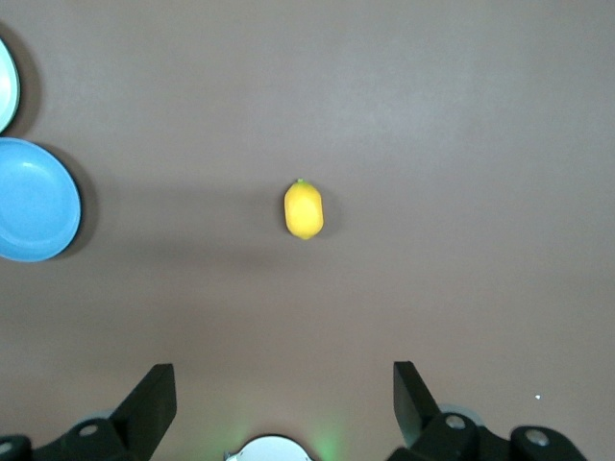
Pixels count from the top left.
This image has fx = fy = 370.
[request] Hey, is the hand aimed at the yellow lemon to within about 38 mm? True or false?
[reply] false
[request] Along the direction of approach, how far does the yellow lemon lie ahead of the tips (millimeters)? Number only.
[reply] 387
